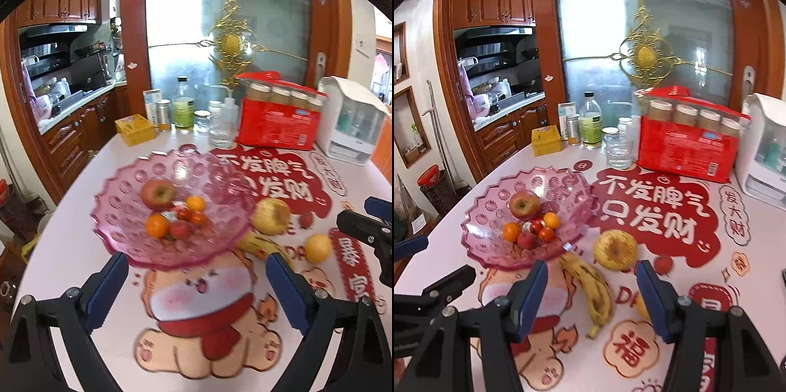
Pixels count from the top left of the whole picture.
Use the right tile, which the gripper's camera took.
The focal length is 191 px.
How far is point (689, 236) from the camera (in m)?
0.347
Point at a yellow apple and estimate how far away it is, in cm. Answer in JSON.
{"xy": [615, 250], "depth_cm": 28.2}
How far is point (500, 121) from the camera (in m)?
1.267
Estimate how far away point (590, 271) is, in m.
0.277
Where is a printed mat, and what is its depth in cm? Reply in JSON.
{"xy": [656, 208], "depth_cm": 40.8}
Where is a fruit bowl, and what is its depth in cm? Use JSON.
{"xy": [492, 214], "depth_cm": 37.8}
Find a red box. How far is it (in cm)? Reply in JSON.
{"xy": [684, 155], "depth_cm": 43.9}
